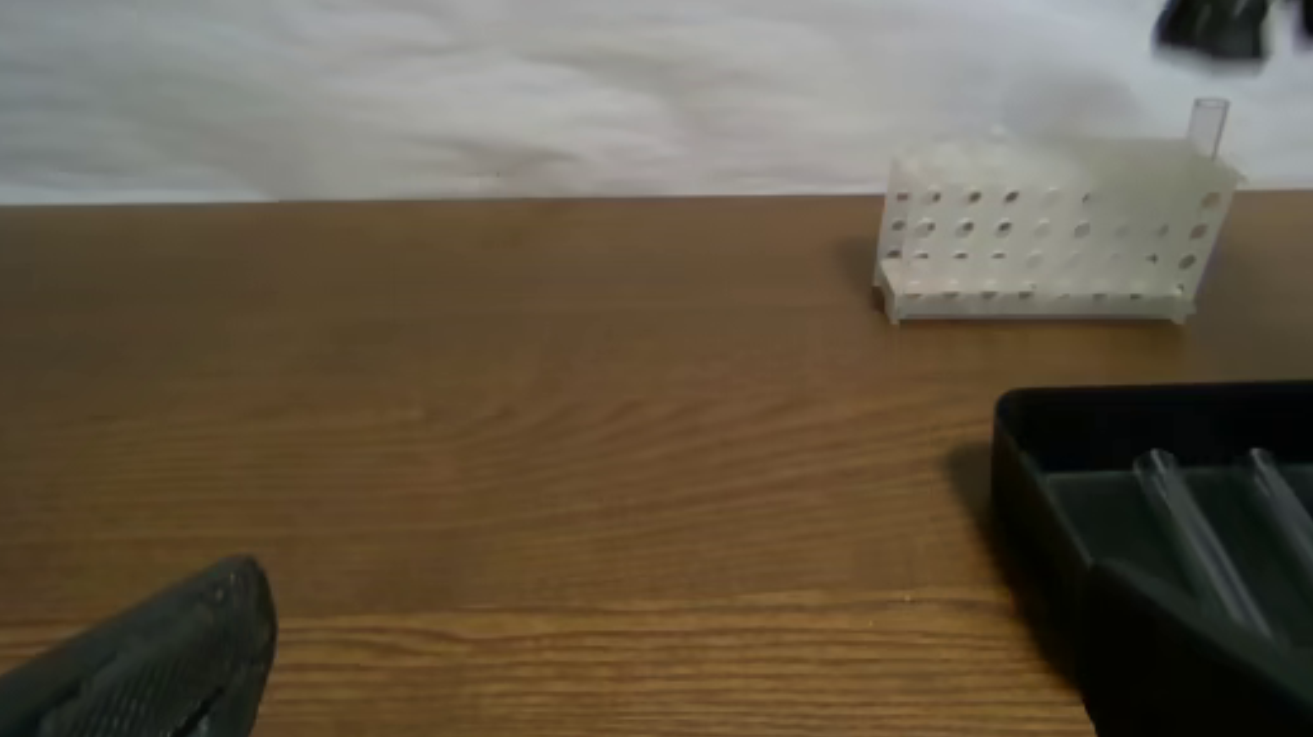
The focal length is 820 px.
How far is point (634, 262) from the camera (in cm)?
55.1
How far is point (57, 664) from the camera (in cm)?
7.0
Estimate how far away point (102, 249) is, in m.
0.562
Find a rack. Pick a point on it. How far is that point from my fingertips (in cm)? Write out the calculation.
Where the fingertips would meet: at (670, 609), depth ~ 9.7 cm
Rack: at (1045, 229), depth ~ 45.7 cm
Forward = object depth - fingertip depth = 45.7 - 9.7 = 36.0 cm
Right of the fingertips ~ 21.0 cm
Down from the fingertips ~ -7.9 cm
Straight-line distance = sqrt(forward**2 + right**2 + down**2) = sqrt(36.0**2 + 21.0**2 + (-7.9)**2) = 42.4 cm
